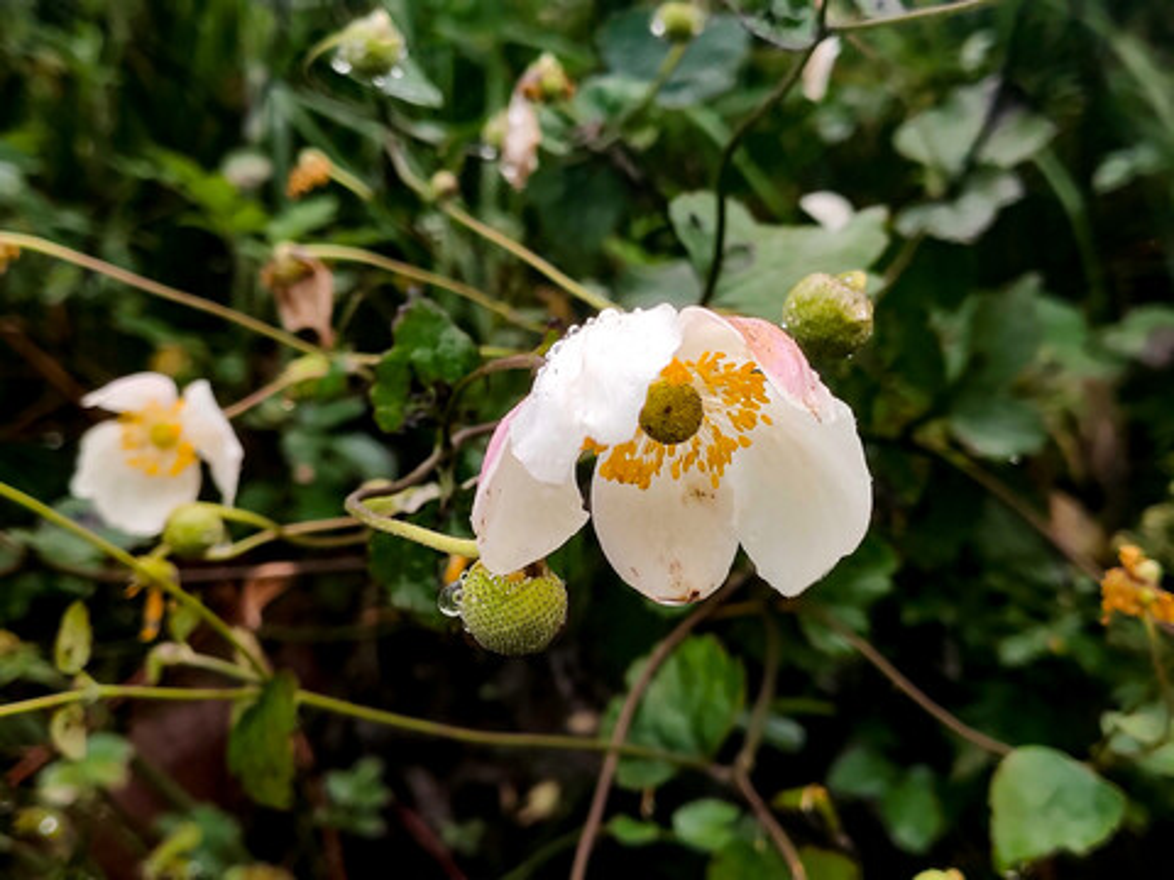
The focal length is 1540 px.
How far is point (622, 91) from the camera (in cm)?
28.7
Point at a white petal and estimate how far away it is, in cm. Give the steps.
Position in the image: (801, 495)
Endpoints: (786, 595), (832, 399)
Size in pixels = √((832 - 786)² + (595 - 399)²) = 201 px
Real size ≈ 2.5 cm
Depth = focal length · real size / size in pixels = 1540 · 2.5 / 201 = 19.2 cm
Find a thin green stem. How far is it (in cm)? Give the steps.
Position in the image: (485, 734)
Endpoints: (299, 700), (705, 763)
Size in pixels = √((705 - 299)² + (763 - 700)²) = 411 px
Real size ≈ 6.9 cm
Depth = focal length · real size / size in pixels = 1540 · 6.9 / 411 = 25.9 cm
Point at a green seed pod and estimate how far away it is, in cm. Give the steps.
Position in the image: (512, 607)
Endpoints: (453, 600), (566, 614)
Size in pixels = √((566 - 453)² + (614 - 600)²) = 114 px
Real size ≈ 1.4 cm
Depth = focal length · real size / size in pixels = 1540 · 1.4 / 114 = 18.9 cm
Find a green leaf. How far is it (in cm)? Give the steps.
Position in the image: (771, 250)
Endpoints: (686, 248), (881, 253)
Size in pixels = √((881 - 686)² + (253 - 248)²) = 195 px
Real size ≈ 3.2 cm
Depth = focal length · real size / size in pixels = 1540 · 3.2 / 195 = 25.3 cm
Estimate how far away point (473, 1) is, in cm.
32.3
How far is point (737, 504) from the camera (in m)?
0.200
